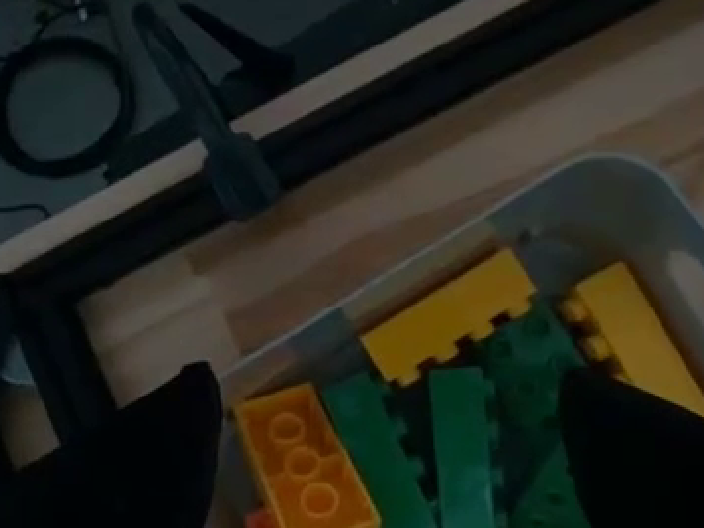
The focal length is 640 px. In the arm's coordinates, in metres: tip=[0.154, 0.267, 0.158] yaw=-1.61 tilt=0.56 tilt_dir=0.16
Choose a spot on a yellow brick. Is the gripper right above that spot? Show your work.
Yellow brick: at (489, 291)
Where the gripper would land: (416, 410)
Error right in the picture ≈ 0.027 m
Error up in the picture ≈ 0.041 m
Picture right, in the arm's axes = (cos(yaw), sin(yaw)) = (cos(-1.61), sin(-1.61)) = (-0.039, -0.999)
Picture up, in the arm's axes = (-sin(yaw), cos(yaw)) = (0.999, -0.039)
Move = error right × picture right + error up × picture up = 0.027 × (-0.039, -0.999) + 0.041 × (0.999, -0.039) = (0.040, -0.029) m
Goal = tip + move = (0.154, 0.267) + (0.040, -0.029) = (0.194, 0.238) m
Distance to move = √(0.040² + (-0.029)²) = 0.049 m
Lined up (within 0.02 m)? 0.049 ≥ 0.02, so no
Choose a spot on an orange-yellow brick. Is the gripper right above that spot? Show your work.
Orange-yellow brick: at (313, 491)
Where the gripper would land: (416, 410)
Error right in the picture ≈ -0.035 m
Error up in the picture ≈ -0.027 m
Picture right, in the arm's axes = (cos(yaw), sin(yaw)) = (cos(-1.61), sin(-1.61)) = (-0.039, -0.999)
Picture up, in the arm's axes = (-sin(yaw), cos(yaw)) = (0.999, -0.039)
Move = error right × picture right + error up × picture up = -0.035 × (-0.039, -0.999) + (-0.027) × (0.999, -0.039) = (-0.026, 0.036) m
Goal = tip + move = (0.154, 0.267) + (-0.026, 0.036) = (0.128, 0.303) m
Distance to move = √((-0.026)² + 0.036²) = 0.044 m
Lined up (within 0.02 m)? 0.044 ≥ 0.02, so no
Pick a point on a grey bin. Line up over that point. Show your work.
Grey bin: at (604, 214)
Where the gripper would land: (416, 410)
Error right in the picture ≈ 0.067 m
Error up in the picture ≈ 0.065 m
Picture right, in the arm's axes = (cos(yaw), sin(yaw)) = (cos(-1.61), sin(-1.61)) = (-0.039, -0.999)
Picture up, in the arm's axes = (-sin(yaw), cos(yaw)) = (0.999, -0.039)
Move = error right × picture right + error up × picture up = 0.067 × (-0.039, -0.999) + 0.065 × (0.999, -0.039) = (0.062, -0.069) m
Goal = tip + move = (0.154, 0.267) + (0.062, -0.069) = (0.216, 0.198) m
Distance to move = √(0.062² + (-0.069)²) = 0.093 m
Lined up to begin with (within 0.02 m)? 0.093 ≥ 0.02, so no
